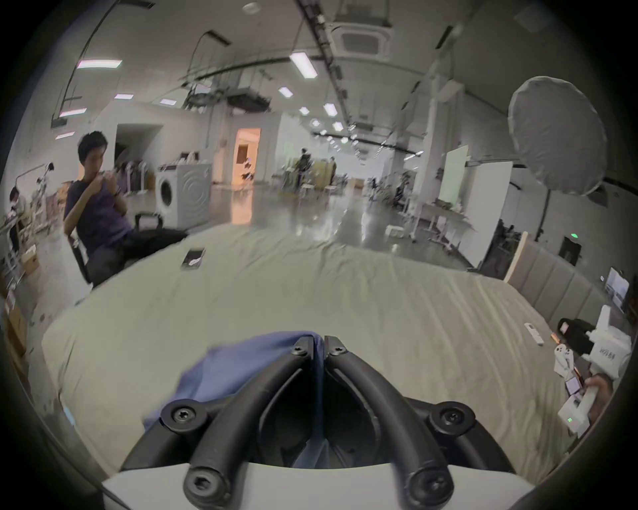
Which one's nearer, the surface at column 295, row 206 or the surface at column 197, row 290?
the surface at column 197, row 290
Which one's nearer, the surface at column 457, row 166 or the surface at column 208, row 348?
the surface at column 208, row 348
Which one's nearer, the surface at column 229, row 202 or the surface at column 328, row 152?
the surface at column 229, row 202
